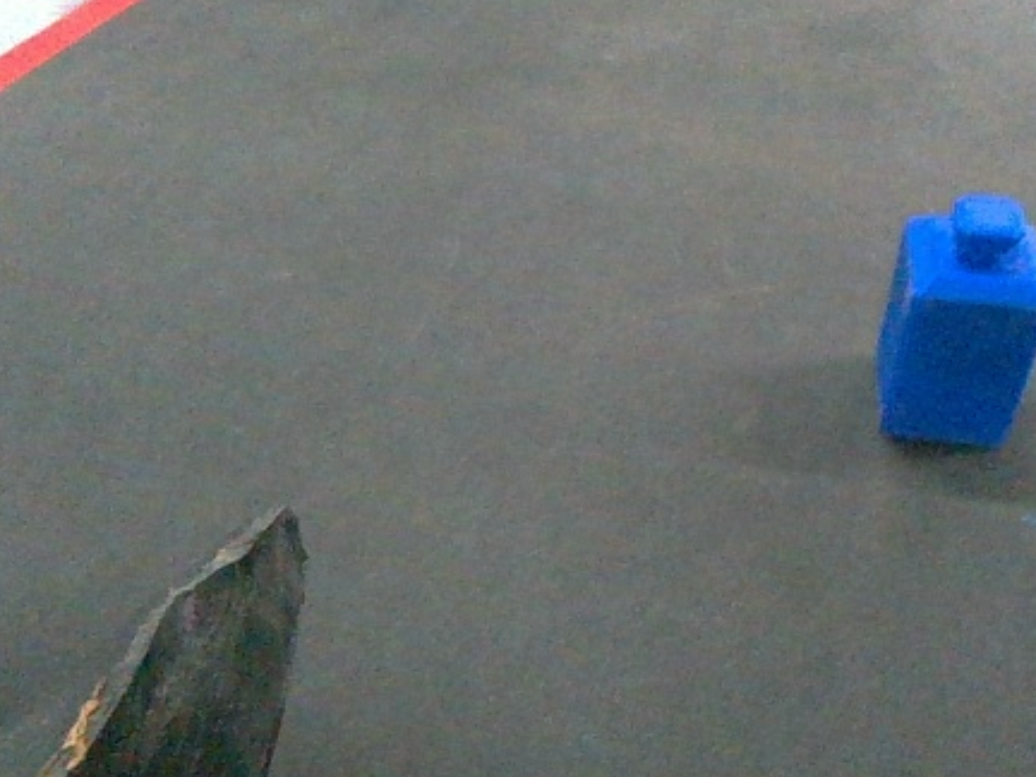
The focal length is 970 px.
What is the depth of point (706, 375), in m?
0.394
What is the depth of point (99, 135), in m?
0.561
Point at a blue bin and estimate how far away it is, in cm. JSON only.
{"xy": [974, 300], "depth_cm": 31.4}
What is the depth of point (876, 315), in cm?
42.1
